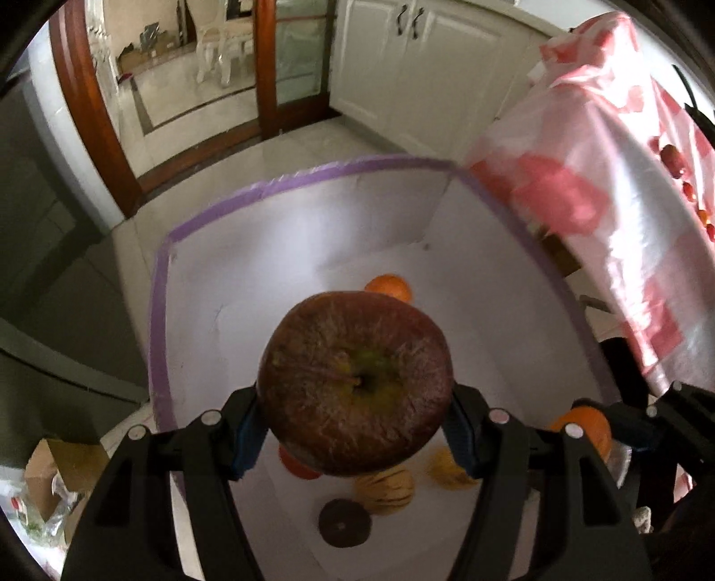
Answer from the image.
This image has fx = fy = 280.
In the actual world, pixel (x=168, y=362) is how far from the large dark red apple at (x=355, y=384)? (in cm) Tell me briefly. Around 11.4 centimeters, point to point.
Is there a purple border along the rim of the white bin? Yes, the white bin has a purple border along its rim.
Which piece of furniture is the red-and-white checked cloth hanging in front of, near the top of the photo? The checked cloth is hanging in front of the white cabinets.
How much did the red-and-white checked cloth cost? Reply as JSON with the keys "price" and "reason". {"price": null, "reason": "The photo can't show what the cloth cost."}
